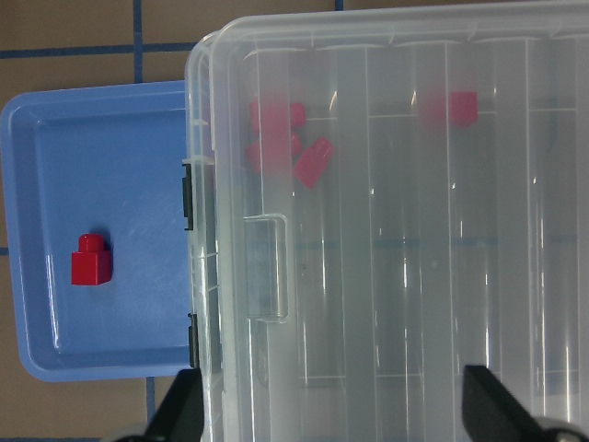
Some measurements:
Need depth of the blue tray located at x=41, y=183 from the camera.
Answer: around 50.8 centimetres
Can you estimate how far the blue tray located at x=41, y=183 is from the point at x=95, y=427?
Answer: around 30.3 centimetres
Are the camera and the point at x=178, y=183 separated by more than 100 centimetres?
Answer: no
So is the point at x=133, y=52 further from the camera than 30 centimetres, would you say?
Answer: yes
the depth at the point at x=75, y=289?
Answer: around 51.3 centimetres
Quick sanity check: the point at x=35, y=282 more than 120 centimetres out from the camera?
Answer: no
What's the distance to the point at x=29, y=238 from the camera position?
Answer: around 49.8 centimetres
